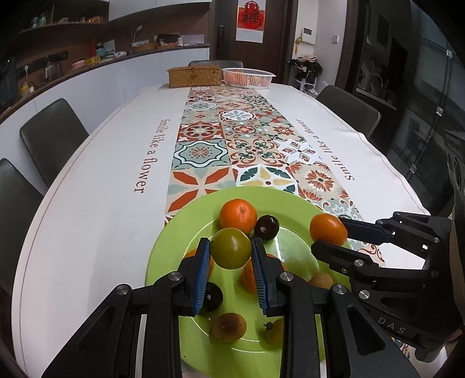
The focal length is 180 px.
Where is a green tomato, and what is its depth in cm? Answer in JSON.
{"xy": [231, 248], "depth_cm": 10.8}
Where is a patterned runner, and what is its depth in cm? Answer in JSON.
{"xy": [232, 137], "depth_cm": 35.9}
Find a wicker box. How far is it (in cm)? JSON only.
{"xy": [195, 76], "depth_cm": 67.8}
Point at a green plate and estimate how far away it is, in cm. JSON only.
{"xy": [174, 241], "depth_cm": 17.1}
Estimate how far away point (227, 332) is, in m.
0.107
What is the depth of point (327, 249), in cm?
12.1
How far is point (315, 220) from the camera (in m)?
0.140
